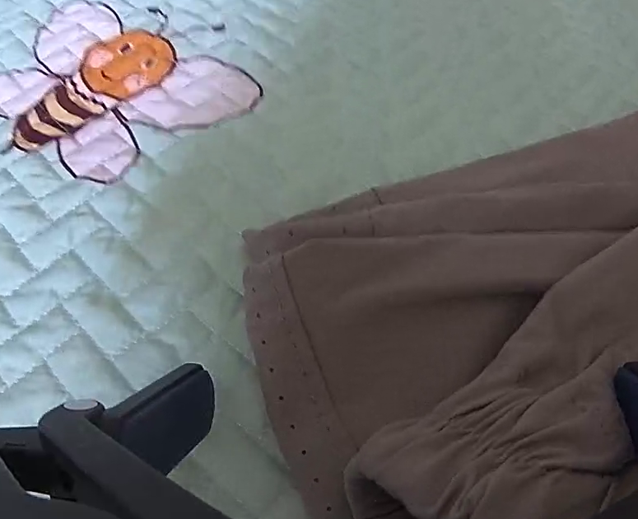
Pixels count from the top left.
For this image, determine the depth of pixel column 407, row 275. Answer in centimetres. Round it. Write numbers in words.
=> seventeen centimetres
Compute the depth of pixel column 39, row 99 in camera coordinates. Answer in centimetres. Round it. Write numbers in words.
=> twenty-five centimetres
What is the true 3D distance from pixel column 39, row 99 to pixel column 435, row 325? Answer in centimetres. Round it. Write numbers in words.
=> twenty centimetres
Find the depth of pixel column 545, row 220. Answer in centimetres. Round it. Write numbers in words.
=> eighteen centimetres
Estimate depth: pixel column 401, row 343. Answer in centimetres. Round it. Write numbers in words.
=> seventeen centimetres
